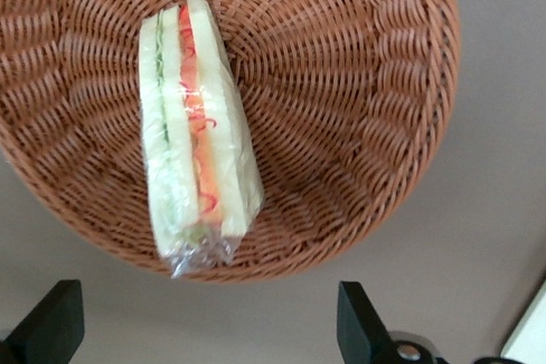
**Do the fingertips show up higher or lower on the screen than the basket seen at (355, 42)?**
The fingertips are lower in the picture.

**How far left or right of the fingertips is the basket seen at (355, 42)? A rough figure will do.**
Should be 0.08 m to the right.

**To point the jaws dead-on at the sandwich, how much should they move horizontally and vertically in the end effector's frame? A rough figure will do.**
0.02 m to the left and 0.04 m up, then it's aligned.

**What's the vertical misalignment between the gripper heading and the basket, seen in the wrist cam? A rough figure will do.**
Approximately 0.10 m up.

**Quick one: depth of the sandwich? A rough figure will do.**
Close to 0.23 m.

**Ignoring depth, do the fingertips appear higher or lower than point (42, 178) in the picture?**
In the picture, the fingertips appear lower than point (42, 178).

